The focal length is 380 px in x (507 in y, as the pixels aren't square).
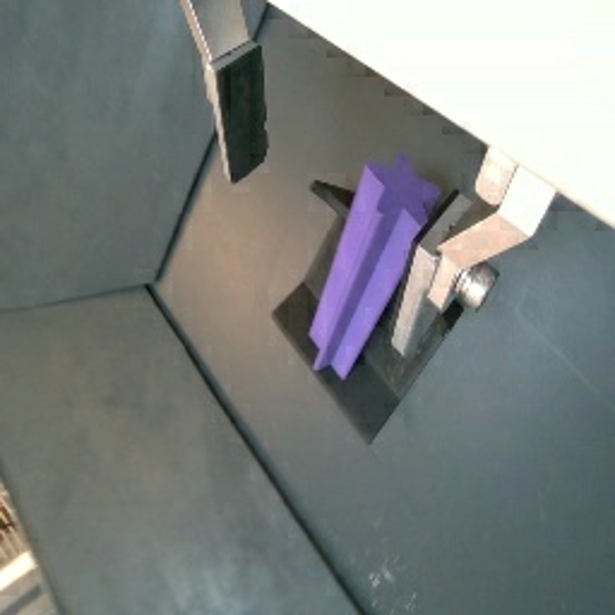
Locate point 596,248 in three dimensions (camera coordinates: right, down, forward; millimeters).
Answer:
(200, -30, 250)

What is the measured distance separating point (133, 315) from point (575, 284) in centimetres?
44.0

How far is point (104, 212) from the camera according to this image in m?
0.41

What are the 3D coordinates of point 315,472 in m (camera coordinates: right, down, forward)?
(0.015, 0.123, 0.374)

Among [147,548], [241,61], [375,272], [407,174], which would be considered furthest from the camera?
[147,548]

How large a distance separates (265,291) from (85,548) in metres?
0.26

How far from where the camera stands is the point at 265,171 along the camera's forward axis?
371 mm

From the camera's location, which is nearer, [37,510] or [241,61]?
[241,61]

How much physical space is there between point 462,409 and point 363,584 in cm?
16.6

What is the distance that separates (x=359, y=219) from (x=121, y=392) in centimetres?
32.5

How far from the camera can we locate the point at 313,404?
1.209 ft

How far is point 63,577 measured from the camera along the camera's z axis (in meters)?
0.36

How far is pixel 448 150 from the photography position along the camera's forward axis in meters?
0.29

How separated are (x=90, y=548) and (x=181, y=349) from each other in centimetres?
17.3

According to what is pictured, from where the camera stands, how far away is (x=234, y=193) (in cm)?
39.2

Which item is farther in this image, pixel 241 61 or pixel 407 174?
pixel 407 174

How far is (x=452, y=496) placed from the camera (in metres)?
0.31

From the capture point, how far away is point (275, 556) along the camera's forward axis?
367mm

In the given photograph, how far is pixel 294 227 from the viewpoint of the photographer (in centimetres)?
36.1

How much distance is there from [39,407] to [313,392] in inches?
12.00

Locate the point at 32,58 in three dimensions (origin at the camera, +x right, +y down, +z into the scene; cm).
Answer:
(-24.8, -17.3, 34.4)

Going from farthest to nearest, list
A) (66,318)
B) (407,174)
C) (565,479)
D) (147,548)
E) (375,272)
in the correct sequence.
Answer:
(66,318), (147,548), (565,479), (375,272), (407,174)

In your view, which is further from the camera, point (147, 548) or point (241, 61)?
point (147, 548)
